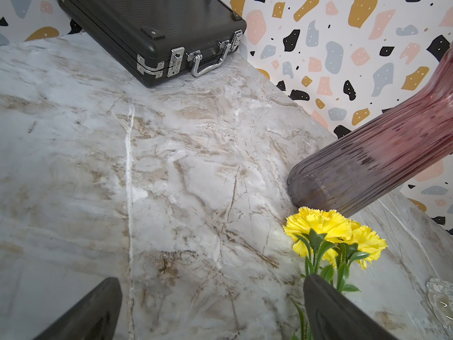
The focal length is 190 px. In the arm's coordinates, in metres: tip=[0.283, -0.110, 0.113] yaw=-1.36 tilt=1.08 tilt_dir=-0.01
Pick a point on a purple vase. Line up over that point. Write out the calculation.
Purple vase: pixel (384, 159)
Going straight down, the gripper lands at: (167, 294)
Gap right in the picture ≈ 0.202 m
Gap up in the picture ≈ 0.121 m
Picture right, in the arm's axes = (cos(yaw), sin(yaw)) = (cos(-1.36), sin(-1.36)) = (0.209, -0.978)
Picture up, in the arm's axes = (-sin(yaw), cos(yaw)) = (0.978, 0.209)
Move = gap right · picture right + gap up · picture up = 0.202 · (0.209, -0.978) + 0.121 · (0.978, 0.209) = (0.161, -0.172) m
New position = tip + move = (0.283, -0.110) + (0.161, -0.172) = (0.444, -0.282) m
Distance to move = √(0.161² + (-0.172)²) = 0.236 m
Lined up before the move (within 0.02 m)? 0.236 ≥ 0.02, so no
